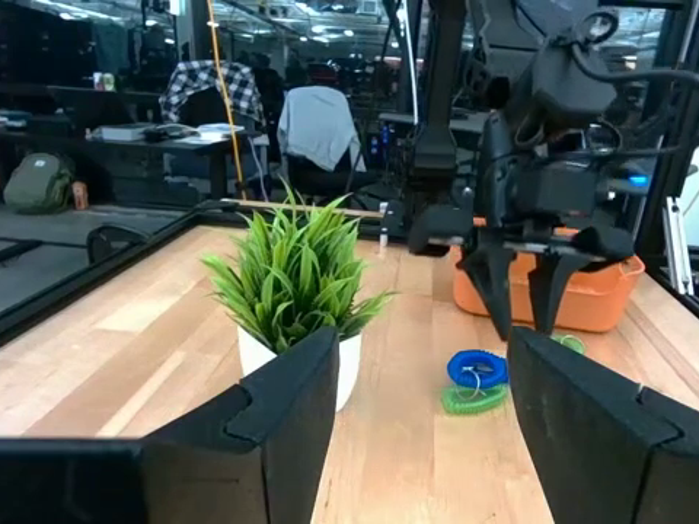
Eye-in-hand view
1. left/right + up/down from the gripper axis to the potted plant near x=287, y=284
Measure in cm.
left: 7.0 centimeters / down: 5.4 centimeters
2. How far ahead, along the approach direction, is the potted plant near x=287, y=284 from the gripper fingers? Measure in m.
0.174 meters
